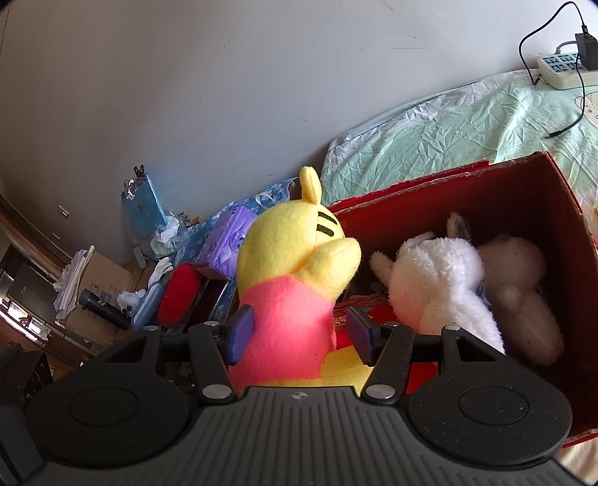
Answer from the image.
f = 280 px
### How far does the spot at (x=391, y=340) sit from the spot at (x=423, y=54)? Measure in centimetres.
54.8

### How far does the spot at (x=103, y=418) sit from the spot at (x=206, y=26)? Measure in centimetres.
64.3

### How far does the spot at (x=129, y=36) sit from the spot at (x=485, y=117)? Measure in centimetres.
78.3

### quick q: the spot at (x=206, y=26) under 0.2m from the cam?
No.

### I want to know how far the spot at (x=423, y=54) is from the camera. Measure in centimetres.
40.5

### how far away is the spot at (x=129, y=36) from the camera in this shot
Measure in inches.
17.1

